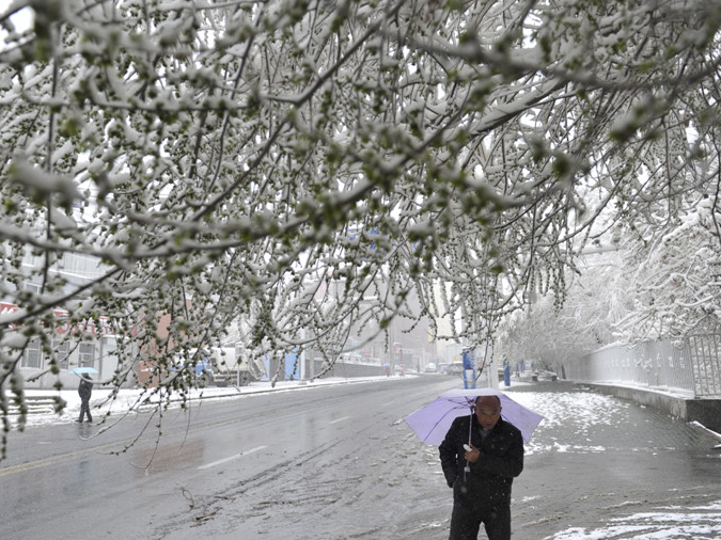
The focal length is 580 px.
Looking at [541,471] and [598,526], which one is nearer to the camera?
[598,526]

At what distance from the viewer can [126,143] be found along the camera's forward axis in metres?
2.50

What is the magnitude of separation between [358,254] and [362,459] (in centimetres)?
860

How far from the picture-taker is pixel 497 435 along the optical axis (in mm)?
4608

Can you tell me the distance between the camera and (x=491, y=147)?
5.15 m

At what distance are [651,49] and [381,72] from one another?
2.52 m

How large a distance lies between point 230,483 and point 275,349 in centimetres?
557

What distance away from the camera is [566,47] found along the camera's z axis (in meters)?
2.78

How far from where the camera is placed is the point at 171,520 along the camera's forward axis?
670cm

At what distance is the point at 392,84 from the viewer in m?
2.58

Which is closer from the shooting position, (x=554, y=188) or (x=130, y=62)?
(x=554, y=188)

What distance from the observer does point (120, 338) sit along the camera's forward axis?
365cm

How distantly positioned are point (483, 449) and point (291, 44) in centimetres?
335

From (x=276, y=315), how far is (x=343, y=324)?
0.59 m

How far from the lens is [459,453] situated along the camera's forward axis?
468 cm

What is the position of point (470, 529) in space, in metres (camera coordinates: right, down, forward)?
(0.85, 2.02, 4.56)

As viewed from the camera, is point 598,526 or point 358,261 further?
point 598,526

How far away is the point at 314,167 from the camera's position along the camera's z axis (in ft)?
12.7

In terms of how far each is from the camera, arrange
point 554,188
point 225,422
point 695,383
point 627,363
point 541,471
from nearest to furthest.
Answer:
point 554,188 < point 541,471 < point 695,383 < point 225,422 < point 627,363

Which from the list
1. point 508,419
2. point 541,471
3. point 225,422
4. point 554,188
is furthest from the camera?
point 225,422

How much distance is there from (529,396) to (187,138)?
26.0 metres

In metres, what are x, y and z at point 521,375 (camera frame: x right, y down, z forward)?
(19.88, 13.00, 72.76)

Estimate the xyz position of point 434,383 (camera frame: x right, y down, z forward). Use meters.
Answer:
(5.80, 8.98, 46.27)
